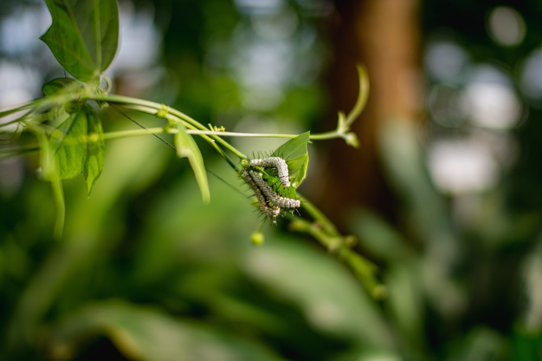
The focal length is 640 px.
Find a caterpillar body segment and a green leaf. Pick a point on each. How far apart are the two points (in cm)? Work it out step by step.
Caterpillar body segment: pixel (273, 194), depth ≈ 25.9 cm
Green leaf: pixel (77, 148), depth ≈ 25.9 cm
Gap across the image ≈ 8.1 cm
Depth gap = 25.9 - 25.9 = 0.0 cm
Total distance = √(gap across the image² + depth gap²) = √(8.1² + 0.0²) = 8.1 cm
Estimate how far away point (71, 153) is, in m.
0.261
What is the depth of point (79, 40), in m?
0.254
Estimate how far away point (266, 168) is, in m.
0.266
